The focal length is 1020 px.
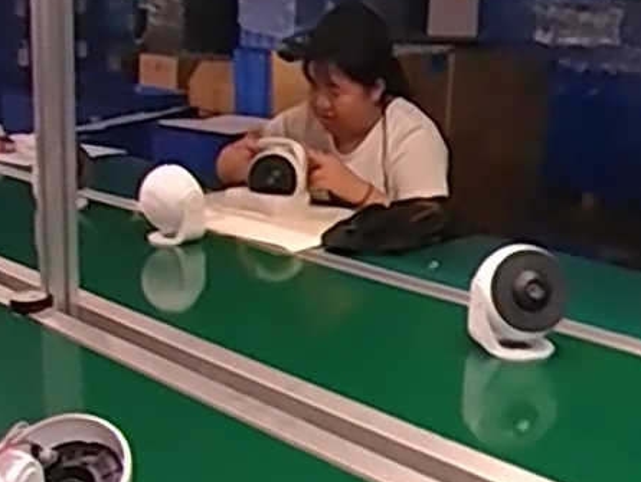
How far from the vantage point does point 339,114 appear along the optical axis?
7.167ft

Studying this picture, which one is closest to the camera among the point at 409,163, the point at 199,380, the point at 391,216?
the point at 199,380

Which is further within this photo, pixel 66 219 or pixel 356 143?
pixel 356 143

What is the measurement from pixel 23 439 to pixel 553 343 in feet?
2.311

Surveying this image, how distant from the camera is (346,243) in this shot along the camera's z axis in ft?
5.845

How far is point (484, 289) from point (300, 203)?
860 millimetres

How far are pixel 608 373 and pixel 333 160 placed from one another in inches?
39.19

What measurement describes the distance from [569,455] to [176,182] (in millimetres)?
883

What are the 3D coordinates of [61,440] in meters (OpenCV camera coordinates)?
(-0.220, 0.170, 0.848)

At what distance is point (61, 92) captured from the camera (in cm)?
136.7

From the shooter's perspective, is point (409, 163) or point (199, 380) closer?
point (199, 380)

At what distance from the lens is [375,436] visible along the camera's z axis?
3.381 ft

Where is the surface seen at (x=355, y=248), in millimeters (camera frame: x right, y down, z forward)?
(60, 13, 1766)

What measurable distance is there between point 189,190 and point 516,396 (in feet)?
2.559

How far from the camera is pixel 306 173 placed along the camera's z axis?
2.132 m

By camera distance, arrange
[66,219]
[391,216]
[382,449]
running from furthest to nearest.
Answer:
1. [391,216]
2. [66,219]
3. [382,449]

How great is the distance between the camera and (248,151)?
2.149 m

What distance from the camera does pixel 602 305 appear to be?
1.440 meters

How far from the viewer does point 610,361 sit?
1.238 metres

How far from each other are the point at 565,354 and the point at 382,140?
1.056 metres

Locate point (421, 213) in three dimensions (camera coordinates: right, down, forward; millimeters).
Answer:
(183, -49, 1858)

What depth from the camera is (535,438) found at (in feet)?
4.169
